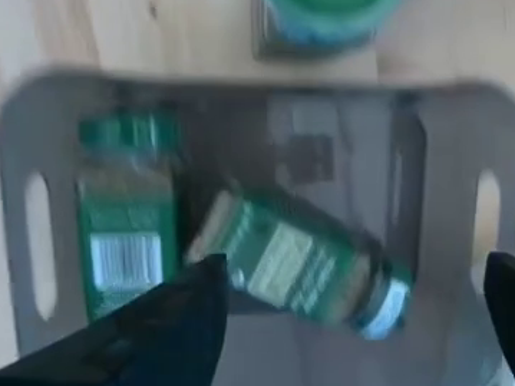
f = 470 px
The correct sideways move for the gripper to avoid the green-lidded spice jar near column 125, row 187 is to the right.
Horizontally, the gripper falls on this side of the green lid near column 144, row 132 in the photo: right
